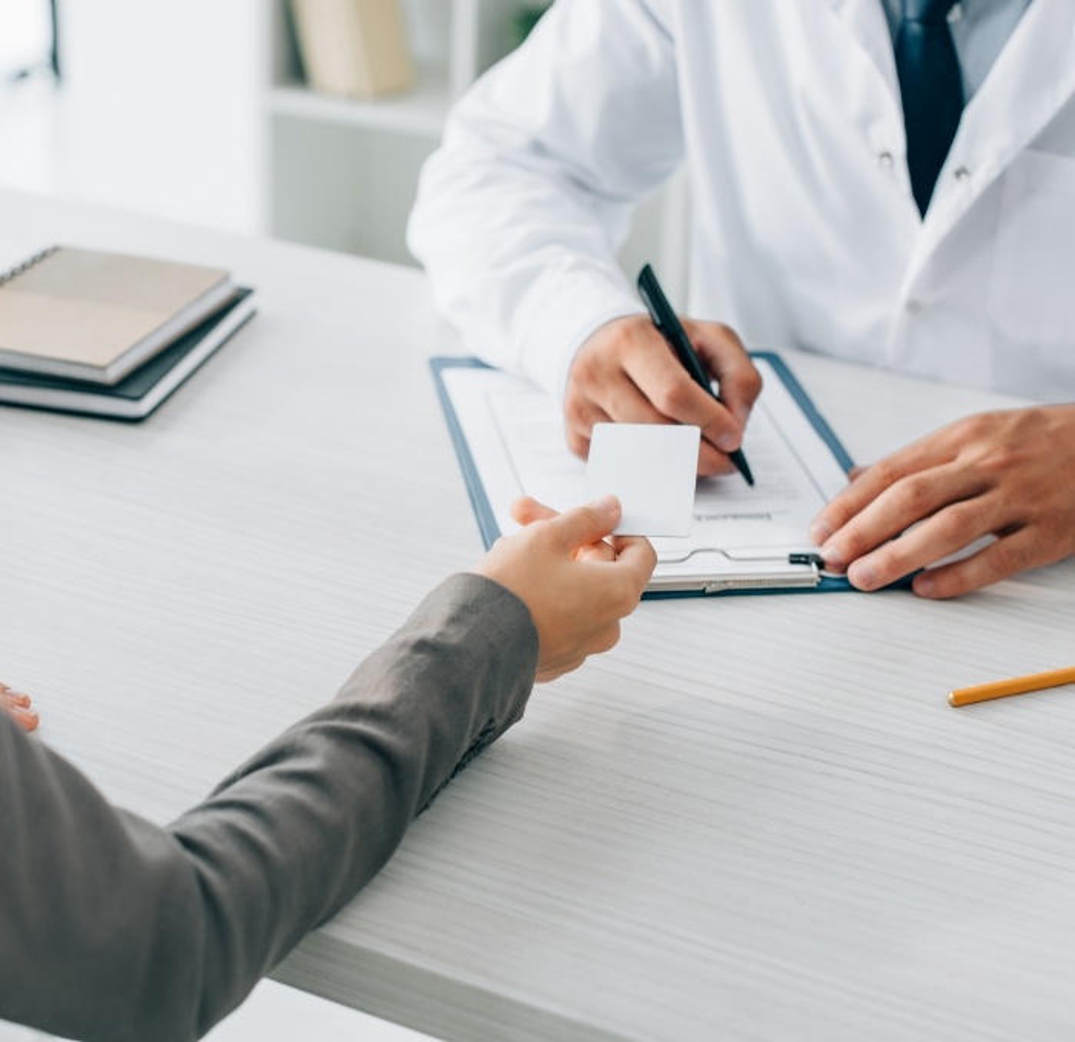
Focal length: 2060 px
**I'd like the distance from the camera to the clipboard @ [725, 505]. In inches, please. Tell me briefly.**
Close to 41.8 inches.

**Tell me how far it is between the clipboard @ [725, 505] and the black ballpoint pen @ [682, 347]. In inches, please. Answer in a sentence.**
That's roughly 4.3 inches.

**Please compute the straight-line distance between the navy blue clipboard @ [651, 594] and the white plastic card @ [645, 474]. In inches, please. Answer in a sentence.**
I'd say 2.3 inches.

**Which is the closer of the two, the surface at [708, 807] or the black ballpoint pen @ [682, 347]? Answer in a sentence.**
It looks like the surface at [708, 807] is nearer.

